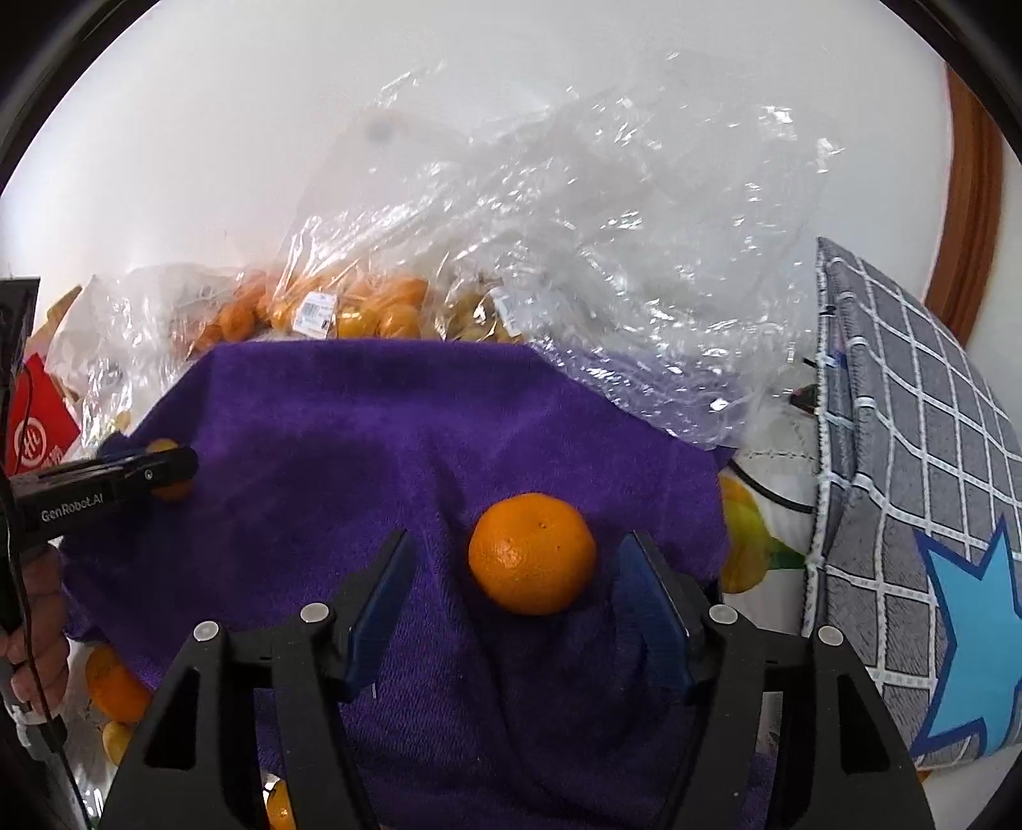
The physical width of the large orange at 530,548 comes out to 0.041 m.
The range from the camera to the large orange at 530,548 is 0.119 m.
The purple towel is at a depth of 0.100 m.
